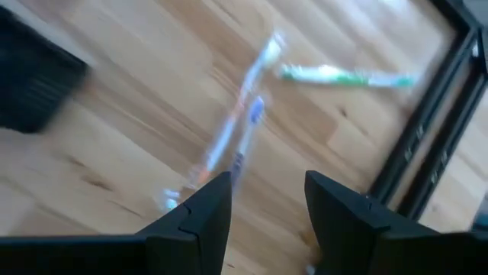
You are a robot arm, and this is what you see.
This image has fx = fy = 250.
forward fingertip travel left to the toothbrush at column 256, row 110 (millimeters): 186
